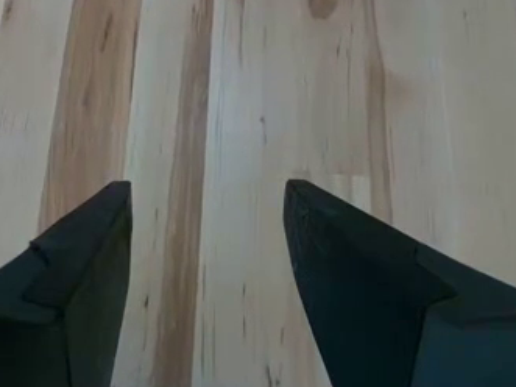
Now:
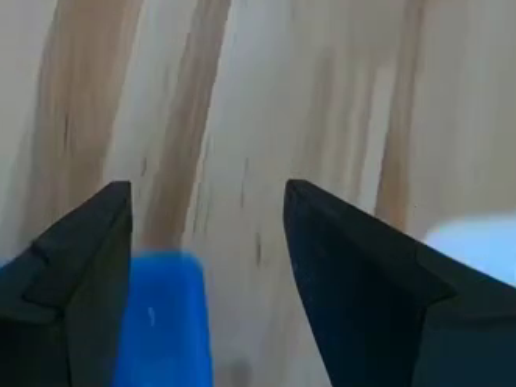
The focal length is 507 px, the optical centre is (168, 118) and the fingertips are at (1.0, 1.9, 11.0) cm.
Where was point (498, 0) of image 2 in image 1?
[450, 96]
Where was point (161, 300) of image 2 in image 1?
out of view
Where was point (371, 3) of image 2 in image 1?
[335, 116]
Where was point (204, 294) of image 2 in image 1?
out of view
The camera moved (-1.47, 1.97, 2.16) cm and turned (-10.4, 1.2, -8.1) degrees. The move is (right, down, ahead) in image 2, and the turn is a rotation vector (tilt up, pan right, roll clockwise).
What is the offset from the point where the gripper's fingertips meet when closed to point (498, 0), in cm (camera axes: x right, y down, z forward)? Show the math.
In image 1: (450, 96)
Lens distortion: small
Corrected for the turn = (450, 96) rotated by (10.4, -1.2, 8.1) degrees = (448, 43)
Disparity in x = 448 − 498 = -50 px
Pixels from centre = 448 − 168 = 280 px
Depth = (focal length × move right − pixels from centre × move ahead) / disparity = (507 × (-1.47) − 280 × 2.16) / (-50) = (-745.29 − 604.8) / (-50) = -1350.09 / (-50) = 27.0 cm
Right of the camera ≈ 17.8 cm
Down from the camera ≈ -6.3 cm
From the fingertips = (right, down, depth) − fingertips = (17.8, -6.3, 27.0) − (1.0, 1.9, 11.0) = (16.8, -8.2, 16.0) cm
Between the fingers? no
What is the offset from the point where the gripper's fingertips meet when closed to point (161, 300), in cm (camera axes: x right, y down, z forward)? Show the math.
In image 1: out of view, so can't triangulate
Depth by eye ≈ 22.5 cm
Right of the camera = (x − centre x) × depth / focal length = (161 − 168) × 22.5 / 507 = -0.3 cm
Down from the camera = (y − centre y) × depth / focal length = (300 − 118) × 22.5 / 507 = 8.1 cm
From the fingertips = (right, down, depth) − fingertips = (-0.3, 8.1, 22.5) − (1.0, 1.9, 11.0) = (-1.3, 6.2, 11.5) cm
Between the fingers? no
